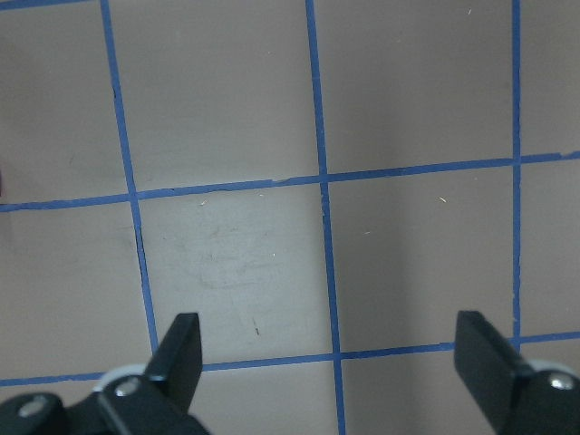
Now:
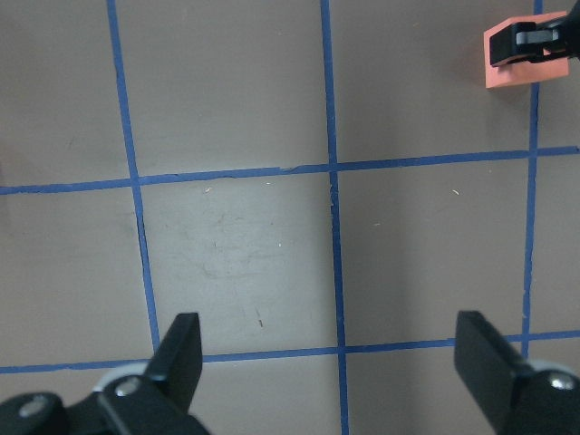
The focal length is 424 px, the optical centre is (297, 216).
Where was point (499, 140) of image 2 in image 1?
[483, 149]
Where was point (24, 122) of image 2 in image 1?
[26, 142]
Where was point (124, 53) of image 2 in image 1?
[121, 74]
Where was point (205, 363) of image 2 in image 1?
[203, 371]
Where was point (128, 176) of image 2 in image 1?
[126, 191]
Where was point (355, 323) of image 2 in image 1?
[349, 330]
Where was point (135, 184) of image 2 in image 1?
[133, 199]
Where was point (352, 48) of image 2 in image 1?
[338, 64]
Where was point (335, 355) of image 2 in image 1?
[331, 362]
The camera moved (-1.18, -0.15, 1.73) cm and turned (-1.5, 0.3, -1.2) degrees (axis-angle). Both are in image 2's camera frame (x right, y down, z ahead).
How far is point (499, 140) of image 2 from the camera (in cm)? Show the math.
Same point in image 1: (483, 149)
Lens distortion: small
Corrected for the turn = (483, 149) rotated by (1.5, -0.3, 1.2) degrees = (483, 142)
Disparity in x = 483 − 499 = -16 px
Pixels from centre = 483 − 297 = 186 px
Depth = (focal length × move right − pixels from centre × move ahead) ÷ disparity = (424 × (-1.18) − 186 × 1.73) ÷ (-16) = (-500.32 − 321.78) ÷ (-16) = -822.1 ÷ (-16) = 51.4 cm
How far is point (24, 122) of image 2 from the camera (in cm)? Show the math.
Same point in image 1: (26, 142)
Lens distortion: small
Corrected for the turn = (26, 142) rotated by (1.5, -0.3, 1.2) degrees = (23, 124)
Disparity in y = 124 − 122 = 2 px, too small to triangulate
Estimated depth ≈ 49.7 cm
